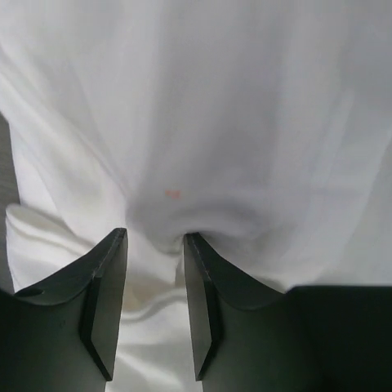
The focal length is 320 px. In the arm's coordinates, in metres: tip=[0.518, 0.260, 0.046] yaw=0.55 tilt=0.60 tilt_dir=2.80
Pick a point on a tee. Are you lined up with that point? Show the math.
Tee: pixel (224, 98)
Where the gripper would land if lowered vertically: (160, 226)
Offset right in the image ≈ 0.025 m
Offset up in the image ≈ 0.062 m
Image right, in the arm's axes = (cos(yaw), sin(yaw)) = (cos(0.55), sin(0.55)) = (0.853, 0.523)
Image up, in the arm's axes = (-sin(yaw), cos(yaw)) = (-0.523, 0.853)
Move = offset right × image right + offset up × image up = 0.025 × (0.853, 0.523) + 0.062 × (-0.523, 0.853) = (-0.011, 0.066) m
Target = tip + move = (0.518, 0.260) + (-0.011, 0.066) = (0.507, 0.326) m
Length of the move = √((-0.011)² + 0.066²) = 0.067 m
Lined up (within 0.02 m)? 0.067 ≥ 0.02, so no
